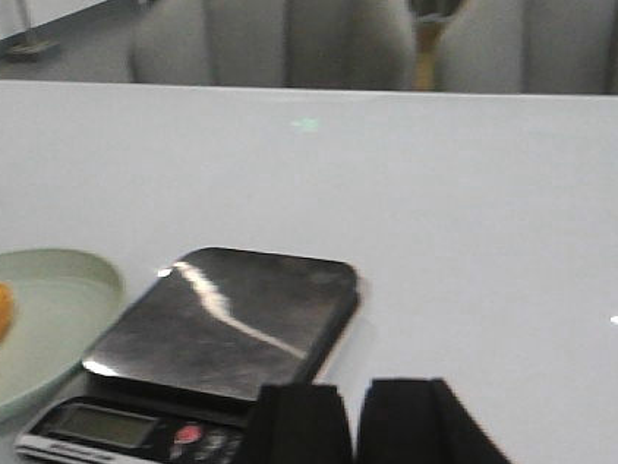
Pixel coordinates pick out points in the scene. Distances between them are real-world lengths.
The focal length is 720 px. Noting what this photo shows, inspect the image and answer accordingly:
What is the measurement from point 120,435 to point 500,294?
0.894 ft

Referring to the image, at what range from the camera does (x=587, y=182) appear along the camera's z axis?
2.116ft

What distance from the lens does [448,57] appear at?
1077 mm

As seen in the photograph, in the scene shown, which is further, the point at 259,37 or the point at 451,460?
the point at 259,37

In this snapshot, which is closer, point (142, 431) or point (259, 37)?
point (142, 431)

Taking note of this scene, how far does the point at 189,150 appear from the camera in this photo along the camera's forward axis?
819 mm

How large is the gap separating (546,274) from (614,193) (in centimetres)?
14.6

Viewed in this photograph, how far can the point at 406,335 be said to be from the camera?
0.482m

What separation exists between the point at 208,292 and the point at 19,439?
0.466 feet

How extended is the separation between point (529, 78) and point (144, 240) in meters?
0.726

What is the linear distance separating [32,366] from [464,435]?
0.447 meters

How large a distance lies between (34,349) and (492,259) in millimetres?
338

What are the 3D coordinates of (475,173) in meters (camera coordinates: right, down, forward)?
(0.160, -0.056, 0.688)

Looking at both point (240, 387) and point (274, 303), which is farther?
point (274, 303)

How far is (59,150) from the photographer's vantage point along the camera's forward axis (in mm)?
860

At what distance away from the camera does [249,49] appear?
1.281 m

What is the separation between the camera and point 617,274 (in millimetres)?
517

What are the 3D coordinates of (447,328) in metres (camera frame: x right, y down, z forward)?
(0.094, 0.065, 0.484)

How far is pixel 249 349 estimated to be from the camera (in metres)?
0.426

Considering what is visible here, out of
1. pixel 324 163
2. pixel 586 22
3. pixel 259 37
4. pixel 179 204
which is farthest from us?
pixel 259 37

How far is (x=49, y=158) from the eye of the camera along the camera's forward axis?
0.839 m

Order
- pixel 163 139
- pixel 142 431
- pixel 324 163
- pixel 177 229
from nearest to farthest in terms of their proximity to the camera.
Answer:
1. pixel 142 431
2. pixel 177 229
3. pixel 324 163
4. pixel 163 139

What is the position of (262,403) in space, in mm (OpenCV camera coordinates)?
(-7, 25, 106)
